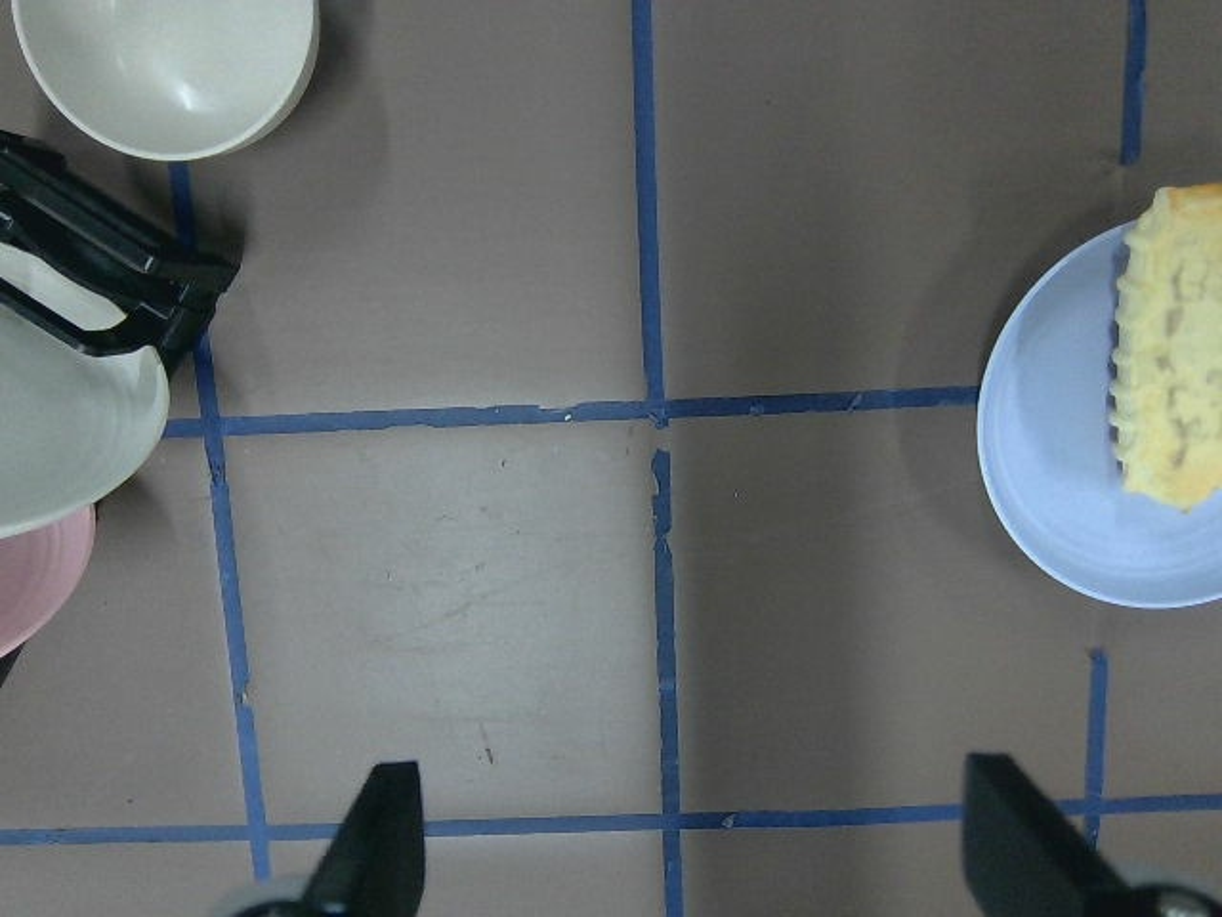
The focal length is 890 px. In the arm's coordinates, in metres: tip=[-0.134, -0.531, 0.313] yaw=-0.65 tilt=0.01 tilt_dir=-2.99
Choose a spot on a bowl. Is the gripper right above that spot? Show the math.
Bowl: at (159, 77)
Where the gripper would land: (648, 495)
Offset right in the image ≈ -0.241 m
Offset up in the image ≈ 0.218 m
Image right, in the arm's axes = (cos(yaw), sin(yaw)) = (cos(-0.65), sin(-0.65)) = (0.796, -0.605)
Image up, in the arm's axes = (-sin(yaw), cos(yaw)) = (0.605, 0.796)
Move = offset right · image right + offset up · image up = -0.241 · (0.796, -0.605) + 0.218 · (0.605, 0.796) = (-0.060, 0.319) m
Target = tip + move = (-0.134, -0.531) + (-0.060, 0.319) = (-0.194, -0.212) m
Length of the move = √((-0.060)² + 0.319²) = 0.325 m
Lined up (within 0.02 m)? 0.325 ≥ 0.02, so no
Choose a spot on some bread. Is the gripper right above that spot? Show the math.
Bread: at (1169, 316)
Where the gripper would land: (648, 495)
Offset right in the image ≈ 0.253 m
Offset up in the image ≈ 0.089 m
Image right, in the arm's axes = (cos(yaw), sin(yaw)) = (cos(-0.65), sin(-0.65)) = (0.796, -0.605)
Image up, in the arm's axes = (-sin(yaw), cos(yaw)) = (0.605, 0.796)
Move = offset right · image right + offset up · image up = 0.253 · (0.796, -0.605) + 0.089 · (0.605, 0.796) = (0.255, -0.082) m
Target = tip + move = (-0.134, -0.531) + (0.255, -0.082) = (0.121, -0.613) m
Length of the move = √(0.255² + (-0.082)²) = 0.268 m
Lined up (within 0.02 m)? 0.268 ≥ 0.02, so no
